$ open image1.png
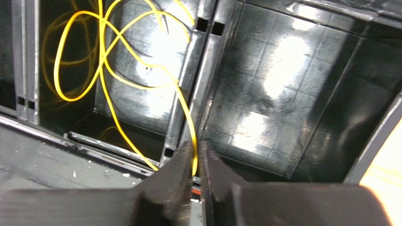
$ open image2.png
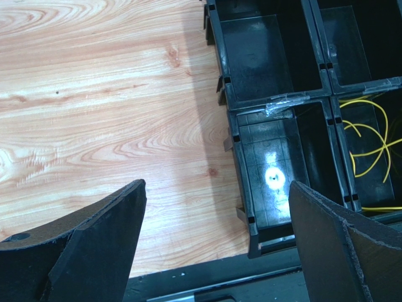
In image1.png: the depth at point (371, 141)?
Approximately 14.5 cm

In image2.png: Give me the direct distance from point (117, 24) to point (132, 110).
Approximately 12.5 cm

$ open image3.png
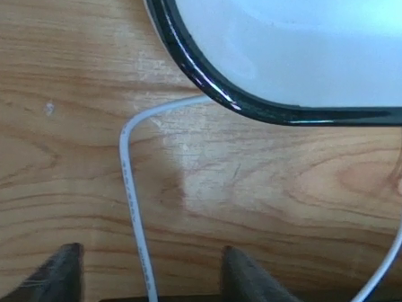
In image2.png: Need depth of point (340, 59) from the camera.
Approximately 38.6 cm

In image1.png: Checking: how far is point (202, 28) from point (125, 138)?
Approximately 14.0 cm

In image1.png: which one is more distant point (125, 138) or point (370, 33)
Point (125, 138)

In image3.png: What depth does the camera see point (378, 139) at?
Approximately 18.2 cm

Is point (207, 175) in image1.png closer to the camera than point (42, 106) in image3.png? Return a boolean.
True

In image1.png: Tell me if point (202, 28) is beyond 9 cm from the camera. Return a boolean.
True

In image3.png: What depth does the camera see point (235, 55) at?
Approximately 13.7 cm

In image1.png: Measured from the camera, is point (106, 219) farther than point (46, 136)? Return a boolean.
False

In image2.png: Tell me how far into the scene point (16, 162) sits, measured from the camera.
Approximately 36.7 cm

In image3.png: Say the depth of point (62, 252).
Approximately 13.3 cm

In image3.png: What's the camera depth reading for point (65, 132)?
Approximately 14.9 cm

